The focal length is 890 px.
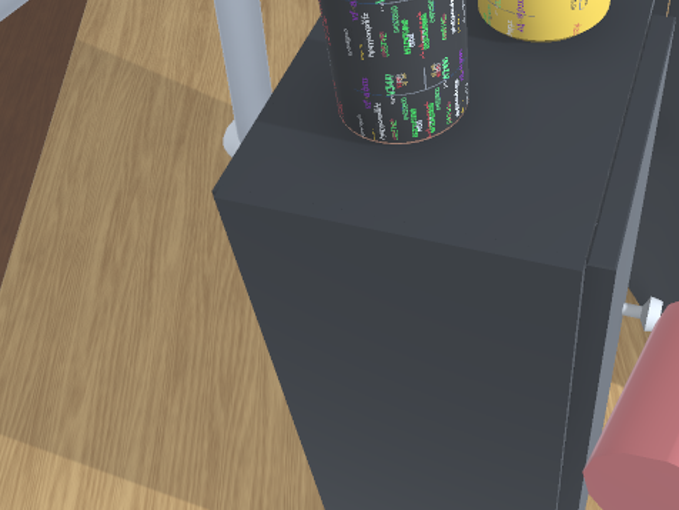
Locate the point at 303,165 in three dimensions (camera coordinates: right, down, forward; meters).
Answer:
(-0.020, -0.049, 0.483)

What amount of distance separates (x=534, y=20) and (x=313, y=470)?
1.305ft

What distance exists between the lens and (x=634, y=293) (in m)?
1.001

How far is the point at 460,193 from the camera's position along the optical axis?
17.87 inches

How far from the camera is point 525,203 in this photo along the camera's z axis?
444mm

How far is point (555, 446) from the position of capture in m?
0.547

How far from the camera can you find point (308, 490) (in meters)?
0.913

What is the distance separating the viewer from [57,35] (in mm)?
2716

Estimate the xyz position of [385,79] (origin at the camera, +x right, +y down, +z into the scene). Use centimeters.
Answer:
(2.3, -8.8, 44.4)

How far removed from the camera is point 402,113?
0.460 m

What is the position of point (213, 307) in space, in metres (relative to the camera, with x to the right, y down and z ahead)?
(-0.152, 0.064, 1.081)

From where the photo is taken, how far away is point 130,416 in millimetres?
999

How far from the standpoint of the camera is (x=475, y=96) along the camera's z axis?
0.499m
